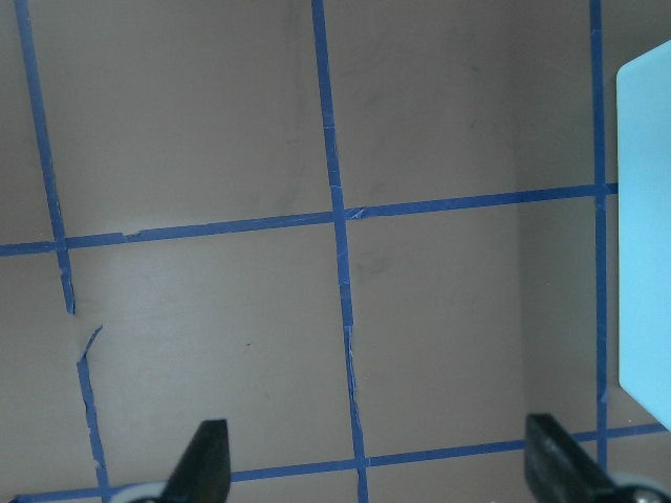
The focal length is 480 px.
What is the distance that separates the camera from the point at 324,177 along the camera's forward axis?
428 millimetres

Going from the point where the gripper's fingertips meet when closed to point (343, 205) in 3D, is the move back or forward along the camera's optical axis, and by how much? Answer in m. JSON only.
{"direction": "forward", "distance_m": 0.273}

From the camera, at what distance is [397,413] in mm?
466

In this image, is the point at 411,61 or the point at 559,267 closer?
the point at 411,61

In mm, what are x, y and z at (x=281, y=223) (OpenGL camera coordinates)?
(-54, 22, -433)

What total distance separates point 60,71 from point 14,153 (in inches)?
3.19

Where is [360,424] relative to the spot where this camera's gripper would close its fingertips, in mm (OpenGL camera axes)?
(7, -110, -307)

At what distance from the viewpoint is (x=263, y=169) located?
425 mm

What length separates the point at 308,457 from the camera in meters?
0.470

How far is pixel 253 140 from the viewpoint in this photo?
0.420m

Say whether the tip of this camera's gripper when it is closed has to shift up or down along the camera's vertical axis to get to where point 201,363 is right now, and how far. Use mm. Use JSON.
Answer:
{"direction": "down", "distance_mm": 47}

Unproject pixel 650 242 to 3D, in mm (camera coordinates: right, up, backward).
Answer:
(258, 5, -403)

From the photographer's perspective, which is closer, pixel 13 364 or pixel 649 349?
pixel 649 349

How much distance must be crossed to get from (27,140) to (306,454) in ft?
1.242

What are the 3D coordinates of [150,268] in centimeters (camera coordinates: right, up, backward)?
(-17.2, -1.8, -43.4)

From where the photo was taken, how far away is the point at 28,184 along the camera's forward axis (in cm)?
41.8

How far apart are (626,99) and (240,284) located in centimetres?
37.5

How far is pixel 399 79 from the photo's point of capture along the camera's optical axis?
1.370 ft

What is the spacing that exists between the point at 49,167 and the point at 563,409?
0.524 m

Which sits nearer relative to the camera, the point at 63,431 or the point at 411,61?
the point at 411,61

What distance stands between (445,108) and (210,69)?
20.4cm

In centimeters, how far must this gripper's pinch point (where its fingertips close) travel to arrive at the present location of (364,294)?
28.8

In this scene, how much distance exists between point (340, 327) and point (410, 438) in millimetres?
132

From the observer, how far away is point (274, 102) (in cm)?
41.6

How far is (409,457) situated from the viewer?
47.5 centimetres
